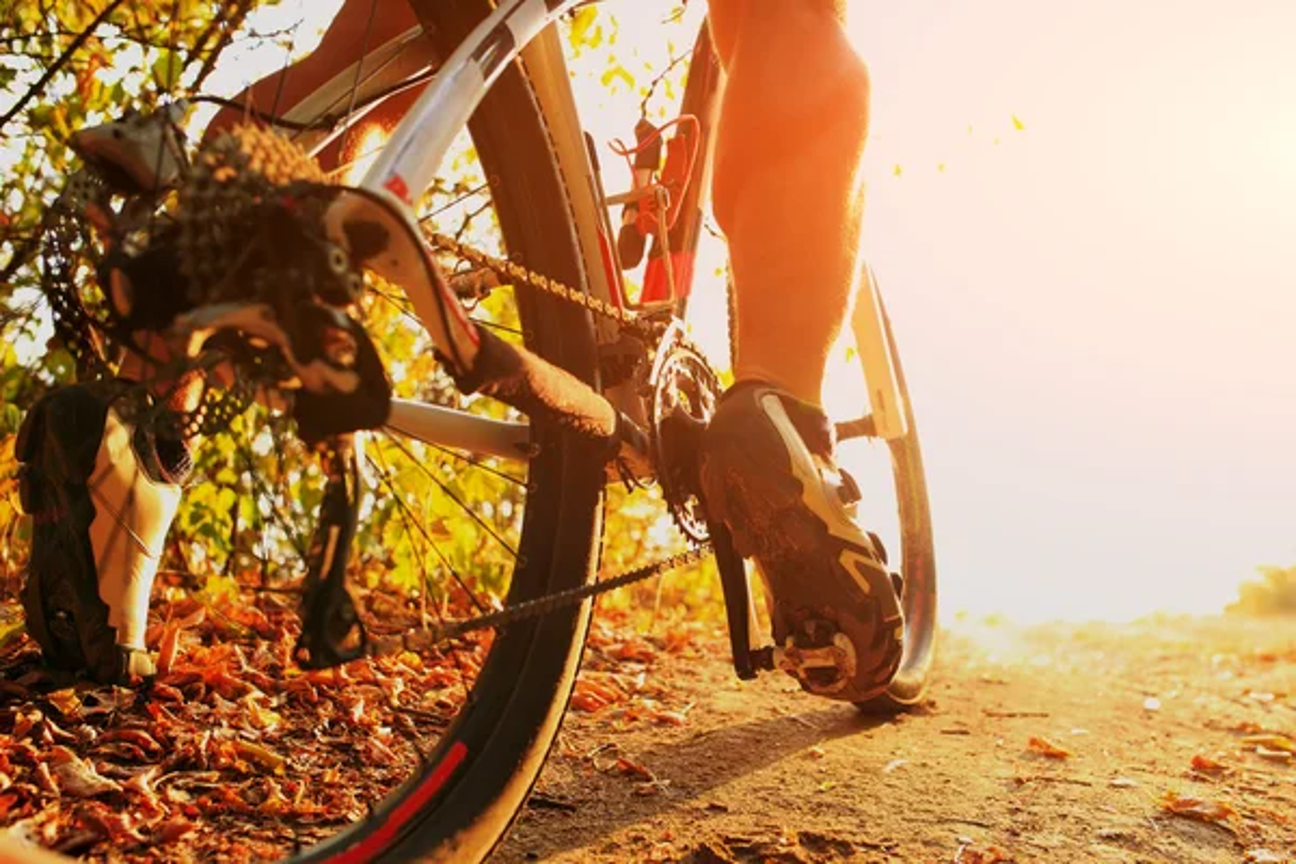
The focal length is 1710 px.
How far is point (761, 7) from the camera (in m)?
1.19
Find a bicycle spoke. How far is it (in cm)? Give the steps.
Position in the image: (454, 497)
Edges: (392, 437), (517, 556)
Apparent size = sqrt((517 - 392)^2 + (556 - 437)^2) = 173 px
True size: about 12.3 cm
Depth = focal length * true size / apparent size = 1710 * 12.3 / 173 = 121.6 cm
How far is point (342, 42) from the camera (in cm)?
121.2
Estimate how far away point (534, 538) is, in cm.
120.6
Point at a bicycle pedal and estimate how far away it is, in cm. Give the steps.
Position in the image: (817, 657)
Edges: (776, 646), (854, 668)
Apparent size = sqrt((854 - 776)^2 + (668 - 646)^2) = 81 px
True size: about 5.4 cm
Depth = focal length * true size / apparent size = 1710 * 5.4 / 81 = 114.0 cm
